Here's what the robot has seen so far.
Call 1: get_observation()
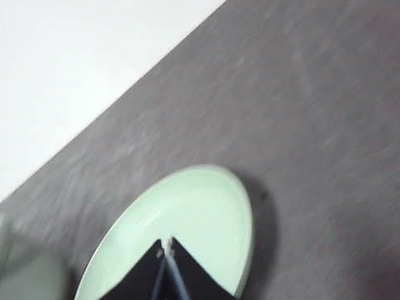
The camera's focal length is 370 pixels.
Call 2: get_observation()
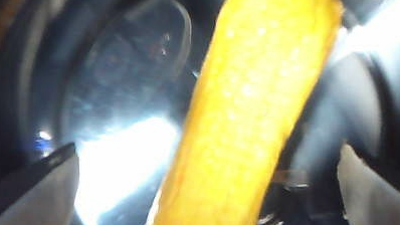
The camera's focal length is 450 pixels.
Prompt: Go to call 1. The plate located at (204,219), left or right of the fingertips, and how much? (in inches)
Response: 1.4 to the right

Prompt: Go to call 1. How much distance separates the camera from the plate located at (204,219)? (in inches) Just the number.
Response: 12.9

